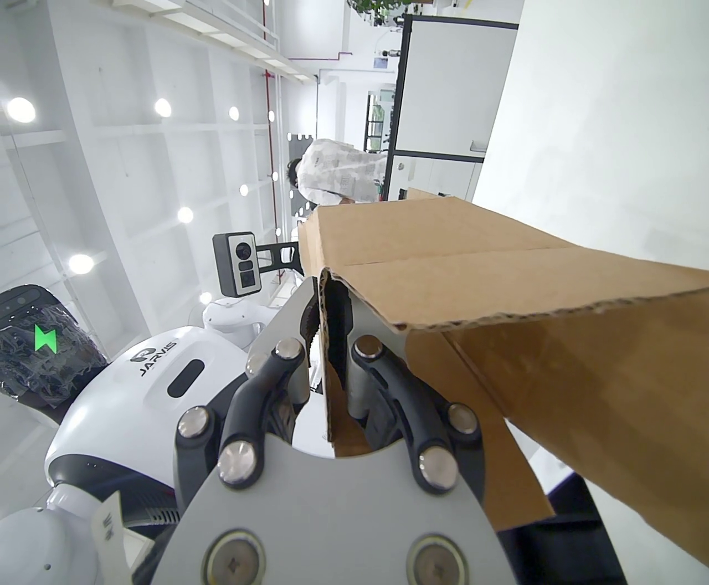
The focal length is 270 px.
the spot at pixel column 338, row 130 z distance from camera:
21.9 ft
z offset the spot at pixel column 149, row 224 from the spot at pixel column 575, row 185:
13.1 ft
the spot at pixel column 236, row 189/the spot at pixel column 421, row 129 farther from lens:
the spot at pixel column 236, row 189
